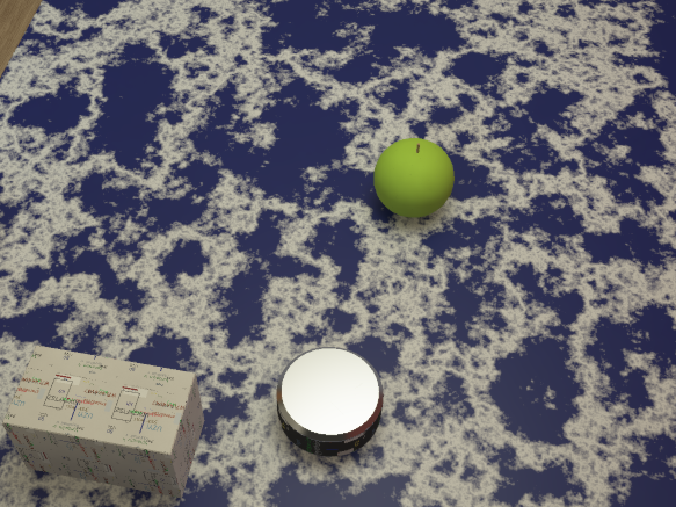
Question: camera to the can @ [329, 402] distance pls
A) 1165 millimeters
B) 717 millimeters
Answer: B

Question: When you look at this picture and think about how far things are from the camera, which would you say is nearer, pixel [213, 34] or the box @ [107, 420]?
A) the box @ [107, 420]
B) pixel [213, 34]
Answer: A

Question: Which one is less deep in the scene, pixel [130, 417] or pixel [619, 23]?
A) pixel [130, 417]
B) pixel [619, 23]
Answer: A

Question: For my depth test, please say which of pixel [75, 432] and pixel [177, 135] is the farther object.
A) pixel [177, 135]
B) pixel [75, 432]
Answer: A

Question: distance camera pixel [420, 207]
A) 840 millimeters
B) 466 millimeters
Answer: A

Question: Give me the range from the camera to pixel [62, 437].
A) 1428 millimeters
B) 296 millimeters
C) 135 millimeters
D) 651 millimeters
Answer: D

